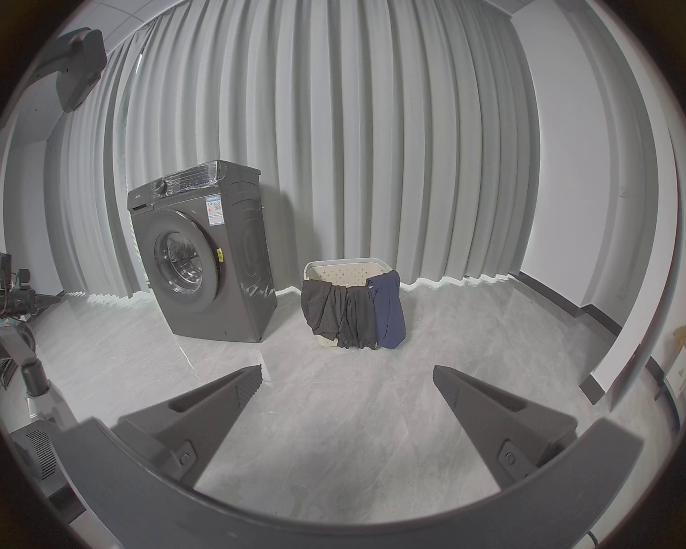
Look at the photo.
the basket at pixel (351, 275) camera depth: 98.7 centimetres
the surface at (412, 192) z distance from camera: 113.4 centimetres
the surface at (506, 224) distance from lens: 120.8 centimetres
the surface at (239, 182) distance from lens: 69.8 centimetres
true distance the basket at pixel (351, 275) to the surface at (254, 406): 74.9 centimetres
